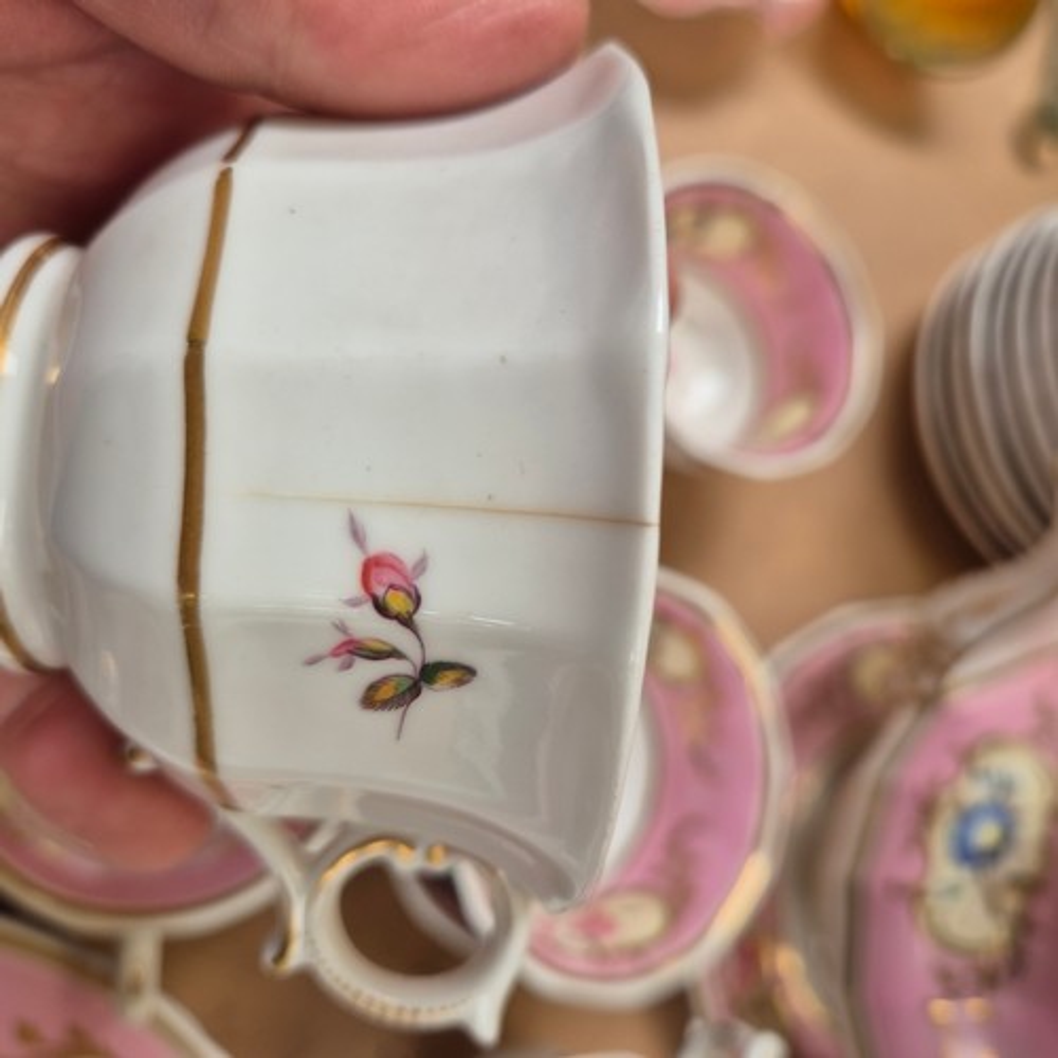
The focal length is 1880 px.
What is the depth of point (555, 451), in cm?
15.3
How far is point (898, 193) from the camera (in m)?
0.27
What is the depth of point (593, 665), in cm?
15.3
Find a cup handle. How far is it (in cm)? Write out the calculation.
Position in the image: (358, 972)
Edges: (225, 817), (504, 1004)
Span in pixels = sqrt((504 - 225)^2 + (1004 - 817)^2) = 336 px
Physical span ≈ 3.4 cm
Distance from the camera = focal length * physical span / span in pixels = 1880 * 3.4 / 336 = 19.0 cm
